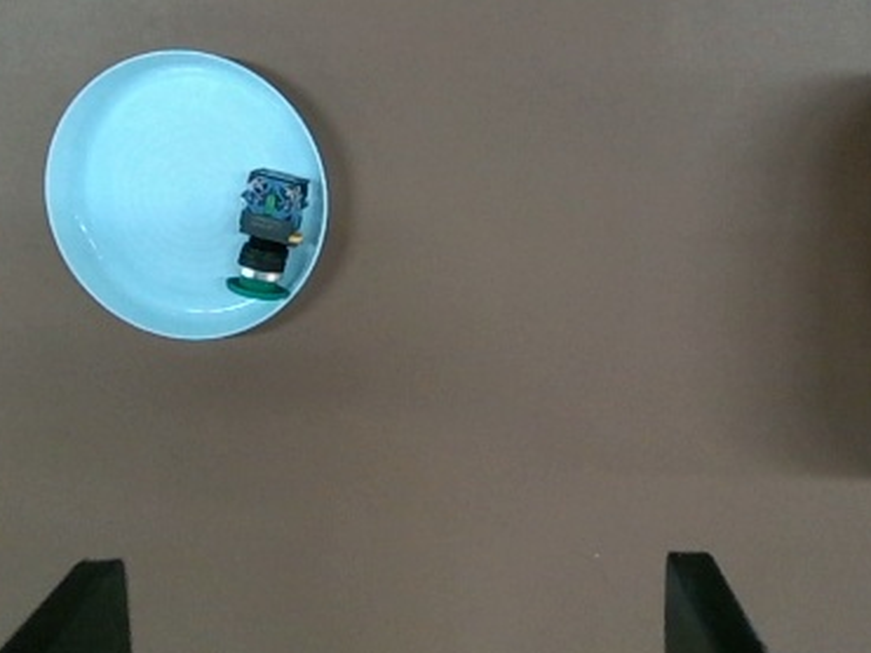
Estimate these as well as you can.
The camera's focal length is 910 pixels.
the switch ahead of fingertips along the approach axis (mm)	398
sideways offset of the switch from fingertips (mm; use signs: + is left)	+108
